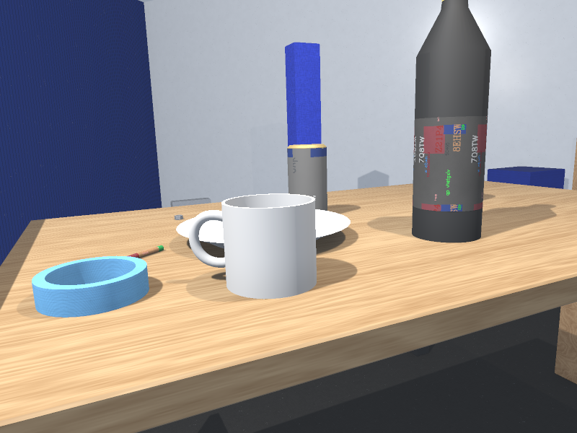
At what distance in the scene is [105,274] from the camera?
1.422ft

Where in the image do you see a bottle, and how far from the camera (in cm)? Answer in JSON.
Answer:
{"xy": [451, 128], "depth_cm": 51.7}

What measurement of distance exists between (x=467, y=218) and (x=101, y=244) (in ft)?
1.594

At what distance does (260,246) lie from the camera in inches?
14.50

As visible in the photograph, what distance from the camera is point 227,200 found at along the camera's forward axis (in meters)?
0.413

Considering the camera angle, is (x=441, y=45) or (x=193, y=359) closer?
(x=193, y=359)

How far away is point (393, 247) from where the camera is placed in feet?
1.741

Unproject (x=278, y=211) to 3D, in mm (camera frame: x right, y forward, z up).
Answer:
(-8, 363, 4)

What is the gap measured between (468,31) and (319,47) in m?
1.579

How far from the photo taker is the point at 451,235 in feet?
1.773

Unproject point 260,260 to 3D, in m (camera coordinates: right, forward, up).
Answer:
(-0.024, 0.371, -0.038)

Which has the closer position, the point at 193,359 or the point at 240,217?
the point at 193,359

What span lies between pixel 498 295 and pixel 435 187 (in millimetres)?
197

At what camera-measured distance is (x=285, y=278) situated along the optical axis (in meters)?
0.376

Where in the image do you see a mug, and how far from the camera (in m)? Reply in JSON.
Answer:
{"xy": [264, 244], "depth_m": 0.368}

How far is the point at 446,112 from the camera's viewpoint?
1.691 feet

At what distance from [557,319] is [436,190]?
7.871ft

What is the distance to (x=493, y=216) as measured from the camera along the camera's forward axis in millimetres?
696

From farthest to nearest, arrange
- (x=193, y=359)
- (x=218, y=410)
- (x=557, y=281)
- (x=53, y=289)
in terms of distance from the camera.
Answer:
(x=218, y=410) → (x=557, y=281) → (x=53, y=289) → (x=193, y=359)

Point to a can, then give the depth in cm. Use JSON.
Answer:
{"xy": [308, 172], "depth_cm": 69.6}
